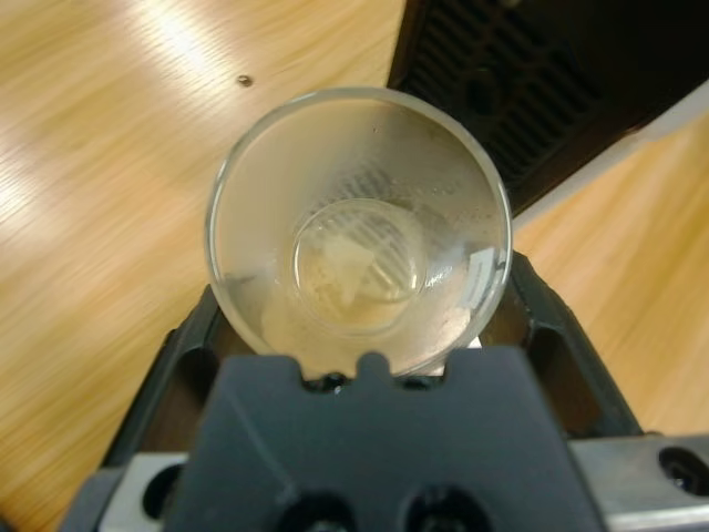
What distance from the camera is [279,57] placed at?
0.21m

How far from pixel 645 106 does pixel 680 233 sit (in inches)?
8.09

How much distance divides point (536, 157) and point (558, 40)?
4.1 cm

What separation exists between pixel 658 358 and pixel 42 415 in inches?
13.22

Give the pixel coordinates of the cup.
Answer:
[360, 233]

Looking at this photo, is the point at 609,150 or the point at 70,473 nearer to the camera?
the point at 609,150

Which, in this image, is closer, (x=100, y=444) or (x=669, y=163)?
(x=100, y=444)

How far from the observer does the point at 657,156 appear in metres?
0.24

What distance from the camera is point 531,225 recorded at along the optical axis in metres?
0.21

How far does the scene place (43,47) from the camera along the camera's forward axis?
0.614 feet

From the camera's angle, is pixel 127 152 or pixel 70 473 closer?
pixel 70 473

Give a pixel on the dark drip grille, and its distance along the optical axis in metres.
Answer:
(521,78), 0.105 metres

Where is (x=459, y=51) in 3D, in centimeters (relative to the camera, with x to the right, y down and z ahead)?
(3.4, -8.2, 11.5)

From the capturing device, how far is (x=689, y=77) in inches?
2.92

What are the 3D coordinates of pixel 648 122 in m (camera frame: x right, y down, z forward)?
(0.080, -0.046, 0.090)

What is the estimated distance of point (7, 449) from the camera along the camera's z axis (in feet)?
0.46

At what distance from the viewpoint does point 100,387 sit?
0.15m

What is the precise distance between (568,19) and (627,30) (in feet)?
0.05

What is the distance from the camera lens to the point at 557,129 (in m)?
0.11
